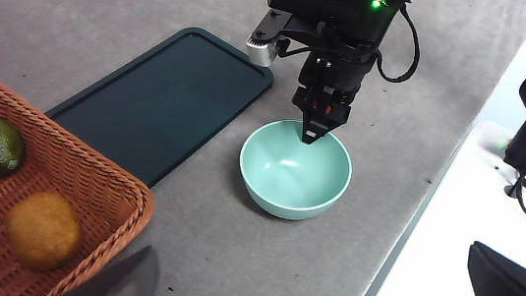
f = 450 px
### In the approach direction, what's the distance between the fingertips and the bowl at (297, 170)? Report lengths in cm.
about 37.6 centimeters

### how much distance between gripper fingers and the green fruit
Report lengths in cm.
about 43.8 centimeters

